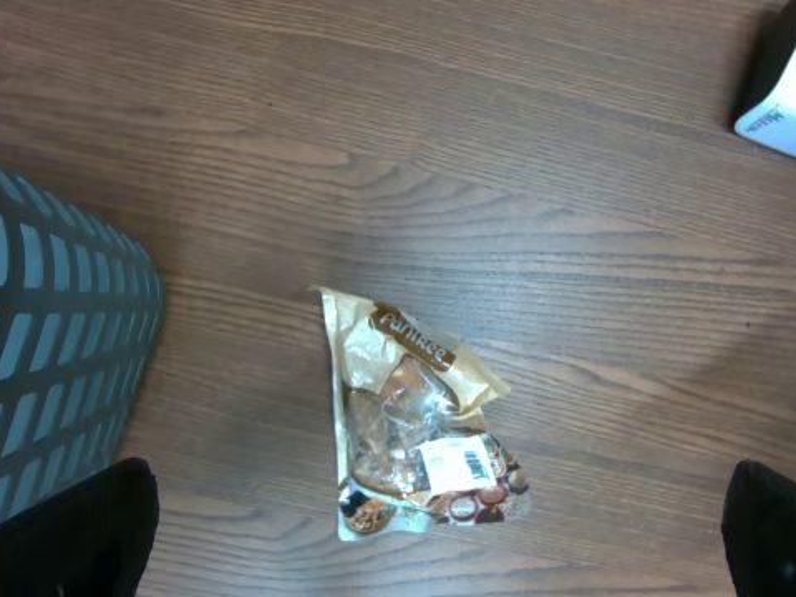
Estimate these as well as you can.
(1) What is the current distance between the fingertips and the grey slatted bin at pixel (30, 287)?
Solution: About 0.200 m straight-line.
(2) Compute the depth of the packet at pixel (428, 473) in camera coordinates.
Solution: I'd estimate 0.392 m.
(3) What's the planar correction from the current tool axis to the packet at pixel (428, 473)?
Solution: The gripper should go 0.004 m left and 0.213 m down.
